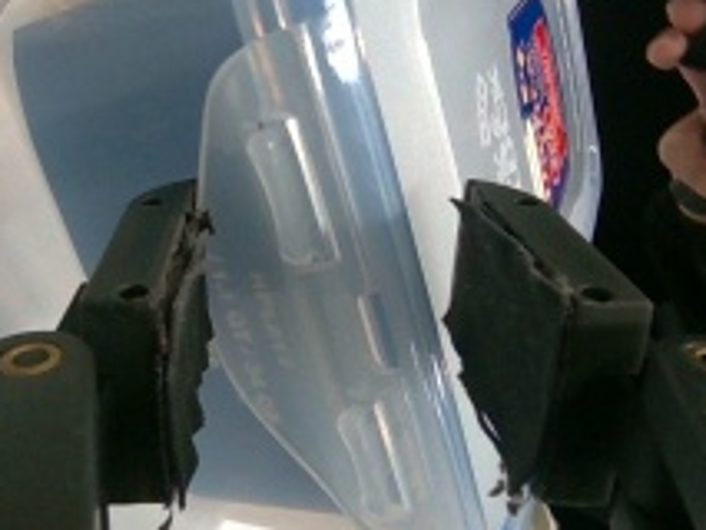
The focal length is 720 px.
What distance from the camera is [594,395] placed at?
0.077m

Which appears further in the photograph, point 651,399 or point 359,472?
point 359,472

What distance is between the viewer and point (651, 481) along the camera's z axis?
0.073m

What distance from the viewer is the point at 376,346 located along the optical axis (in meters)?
0.102

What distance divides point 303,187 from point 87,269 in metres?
0.072

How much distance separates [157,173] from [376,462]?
5.8cm

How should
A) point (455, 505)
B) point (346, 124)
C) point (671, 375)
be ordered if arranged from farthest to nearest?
point (455, 505)
point (346, 124)
point (671, 375)

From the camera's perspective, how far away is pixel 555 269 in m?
0.078

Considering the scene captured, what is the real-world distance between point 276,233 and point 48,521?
0.182 feet

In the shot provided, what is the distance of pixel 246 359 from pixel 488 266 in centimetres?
4.5

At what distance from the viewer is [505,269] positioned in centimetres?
8.5

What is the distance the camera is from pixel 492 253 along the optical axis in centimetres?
8.8

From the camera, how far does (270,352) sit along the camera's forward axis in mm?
111

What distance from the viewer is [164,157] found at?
0.117 m

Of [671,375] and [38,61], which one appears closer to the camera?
[671,375]

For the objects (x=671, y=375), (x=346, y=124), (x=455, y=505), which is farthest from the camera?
(x=455, y=505)

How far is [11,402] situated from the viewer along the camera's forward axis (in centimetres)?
5.9

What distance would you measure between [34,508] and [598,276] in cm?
5.8

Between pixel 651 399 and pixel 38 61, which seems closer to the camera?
pixel 651 399

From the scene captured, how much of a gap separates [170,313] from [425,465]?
0.160ft

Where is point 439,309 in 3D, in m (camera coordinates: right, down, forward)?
(0.012, 0.006, 0.107)

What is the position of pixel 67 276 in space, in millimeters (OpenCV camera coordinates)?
(-59, 2, 142)

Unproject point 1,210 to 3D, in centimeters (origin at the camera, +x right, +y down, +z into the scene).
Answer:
(-7.0, -1.1, 13.5)
